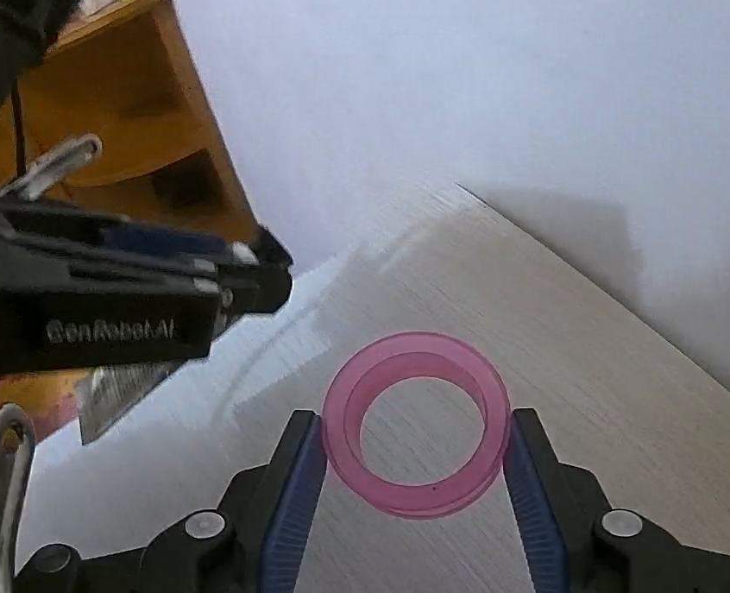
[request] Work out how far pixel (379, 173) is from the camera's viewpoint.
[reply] 53.7 centimeters
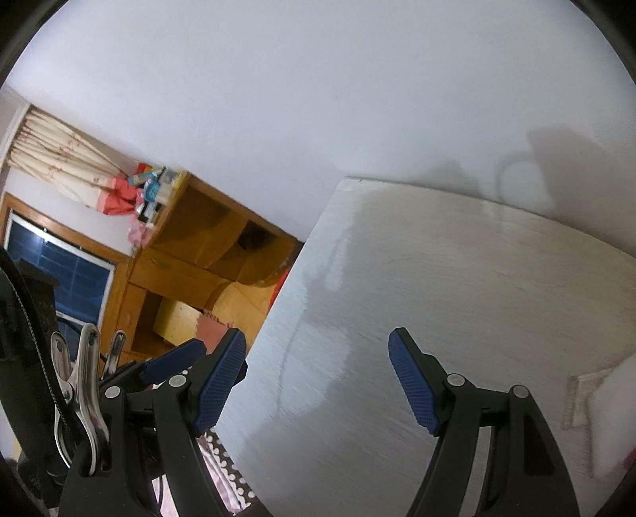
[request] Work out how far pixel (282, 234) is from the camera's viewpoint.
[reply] 121.3 centimeters
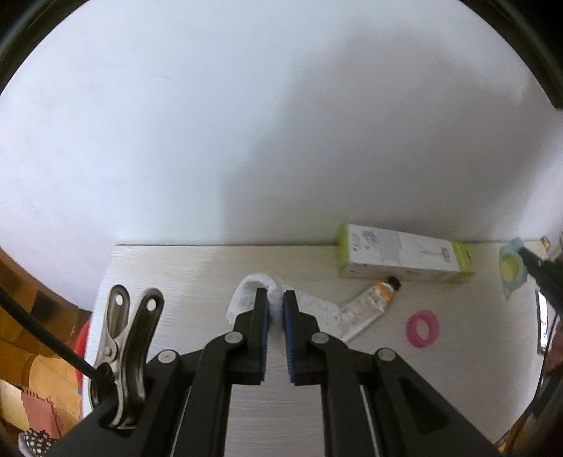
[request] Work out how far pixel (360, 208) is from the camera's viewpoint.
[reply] 24.6 centimeters
